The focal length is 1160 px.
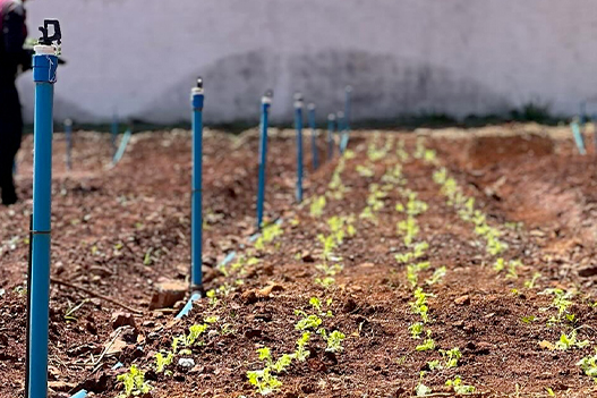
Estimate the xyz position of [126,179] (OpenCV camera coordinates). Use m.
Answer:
(-2.11, -0.23, 14.40)

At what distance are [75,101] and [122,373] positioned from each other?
21362 mm

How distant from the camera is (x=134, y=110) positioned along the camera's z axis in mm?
25849

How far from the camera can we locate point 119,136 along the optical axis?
23.6 metres

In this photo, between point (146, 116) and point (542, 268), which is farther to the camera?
point (146, 116)

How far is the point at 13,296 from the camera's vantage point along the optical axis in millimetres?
6540

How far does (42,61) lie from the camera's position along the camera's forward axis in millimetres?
4602

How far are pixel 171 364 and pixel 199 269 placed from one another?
73.4 inches

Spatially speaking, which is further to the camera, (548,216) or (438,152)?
(438,152)

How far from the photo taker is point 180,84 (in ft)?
84.4

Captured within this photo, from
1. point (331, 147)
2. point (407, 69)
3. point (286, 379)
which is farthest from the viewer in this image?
point (407, 69)

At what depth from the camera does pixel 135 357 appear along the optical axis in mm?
5434

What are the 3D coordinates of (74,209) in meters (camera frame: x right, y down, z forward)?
(-2.04, 0.09, 10.74)

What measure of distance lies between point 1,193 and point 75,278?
3700 millimetres

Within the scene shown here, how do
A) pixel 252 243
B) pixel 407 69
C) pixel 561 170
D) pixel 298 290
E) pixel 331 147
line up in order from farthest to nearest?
pixel 407 69 → pixel 331 147 → pixel 561 170 → pixel 252 243 → pixel 298 290

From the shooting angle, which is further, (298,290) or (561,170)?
(561,170)

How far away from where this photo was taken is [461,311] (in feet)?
19.8

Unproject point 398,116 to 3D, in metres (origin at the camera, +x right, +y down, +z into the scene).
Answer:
(2.18, -1.81, 25.46)

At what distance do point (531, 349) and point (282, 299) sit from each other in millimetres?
1536

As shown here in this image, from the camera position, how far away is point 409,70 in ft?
83.8

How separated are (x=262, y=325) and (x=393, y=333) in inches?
25.7

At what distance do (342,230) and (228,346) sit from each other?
3819 mm

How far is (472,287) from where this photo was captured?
6778 millimetres
